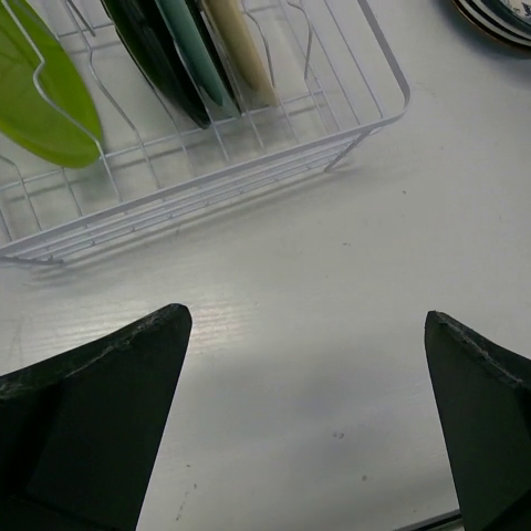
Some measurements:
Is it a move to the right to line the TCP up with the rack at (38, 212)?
No.
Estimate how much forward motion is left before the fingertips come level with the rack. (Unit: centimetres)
16.2
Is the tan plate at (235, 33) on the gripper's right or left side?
left
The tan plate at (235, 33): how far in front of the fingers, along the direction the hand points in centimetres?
21.5
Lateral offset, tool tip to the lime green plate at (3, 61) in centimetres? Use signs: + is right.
-19.0
